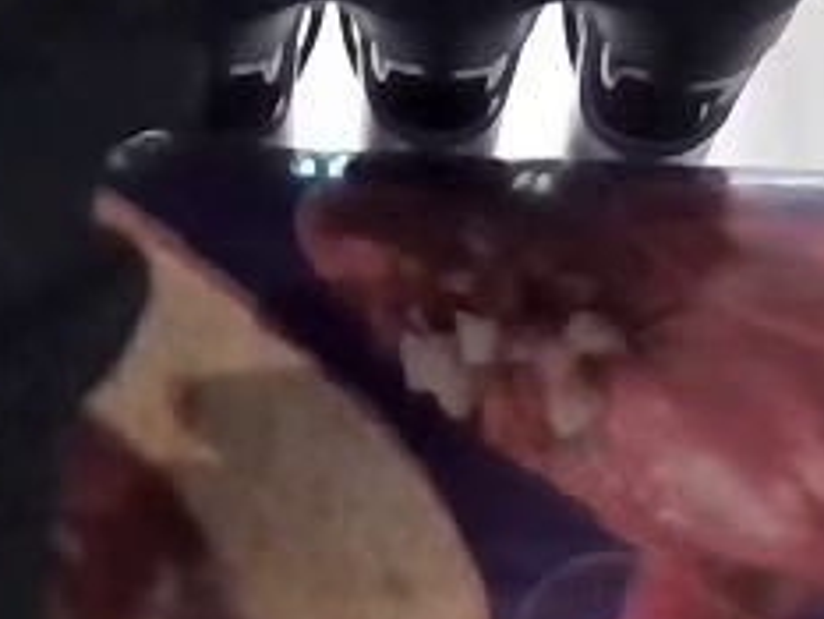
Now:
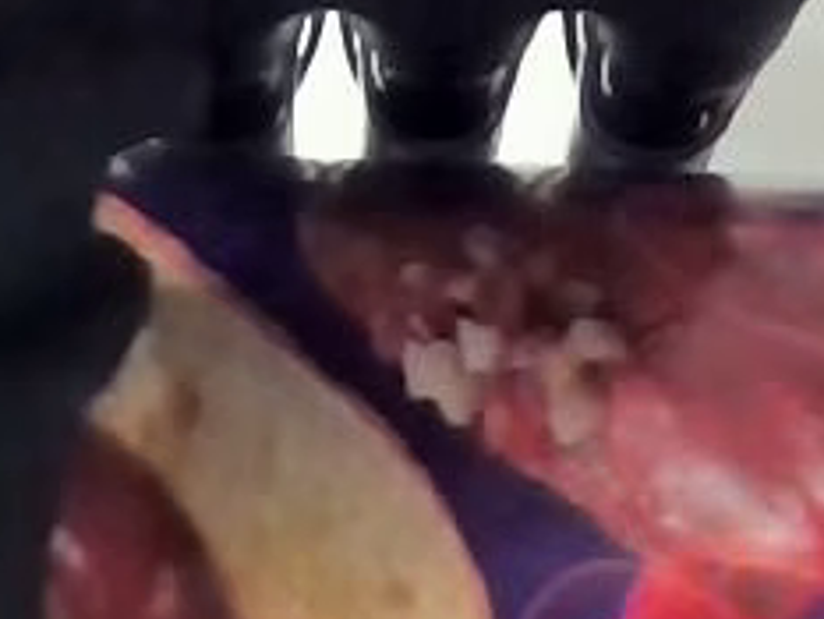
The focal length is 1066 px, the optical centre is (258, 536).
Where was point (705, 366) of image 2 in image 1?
moved
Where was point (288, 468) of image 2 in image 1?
moved
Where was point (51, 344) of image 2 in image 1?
on the gripper
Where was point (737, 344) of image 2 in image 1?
moved
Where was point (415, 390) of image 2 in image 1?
moved
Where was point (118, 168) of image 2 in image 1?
on the gripper
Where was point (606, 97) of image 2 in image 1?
on the gripper
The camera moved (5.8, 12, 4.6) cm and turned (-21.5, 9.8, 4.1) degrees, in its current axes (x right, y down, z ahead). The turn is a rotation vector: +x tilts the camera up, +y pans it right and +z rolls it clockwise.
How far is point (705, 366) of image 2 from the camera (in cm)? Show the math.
Same point in image 1: it moved, so can't triangulate
Depth by eye ≈ 8.4 cm
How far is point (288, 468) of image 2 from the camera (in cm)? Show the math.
Same point in image 1: it moved, so can't triangulate
Depth by eye ≈ 8.3 cm
